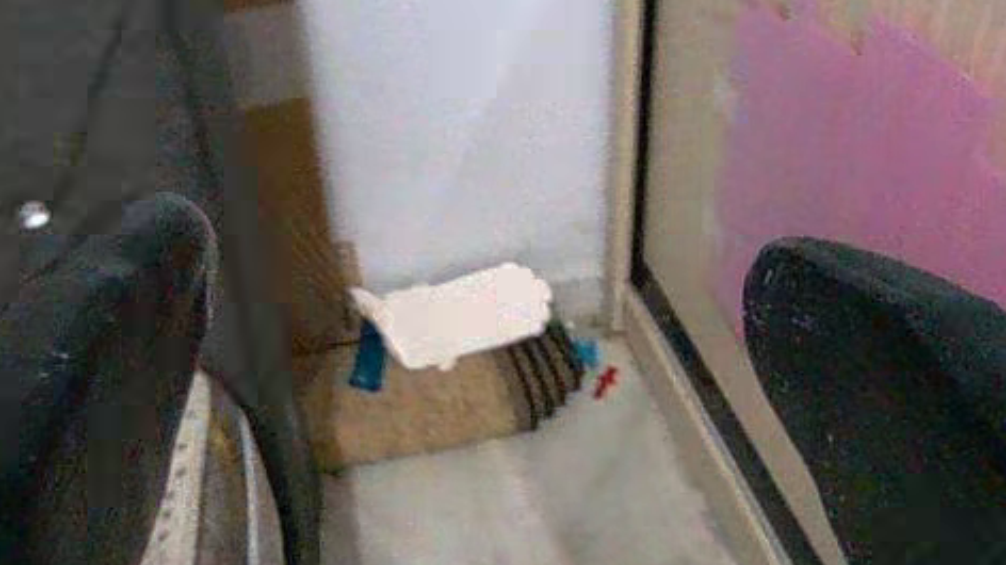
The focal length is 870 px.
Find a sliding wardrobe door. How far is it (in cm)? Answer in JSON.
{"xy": [877, 116], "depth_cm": 61.0}
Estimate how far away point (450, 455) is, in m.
1.067
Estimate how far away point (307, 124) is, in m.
1.045
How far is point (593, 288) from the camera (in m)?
1.257
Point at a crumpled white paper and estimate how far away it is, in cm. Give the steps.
Position in the image: (455, 316)
Opposite edges: (379, 333), (550, 304)
Size in pixels = sqrt((550 - 379)^2 + (333 - 304)^2) = 173 px
True size ≈ 22.5 cm
Depth = focal length * true size / size in pixels = 870 * 22.5 / 173 = 113.2 cm
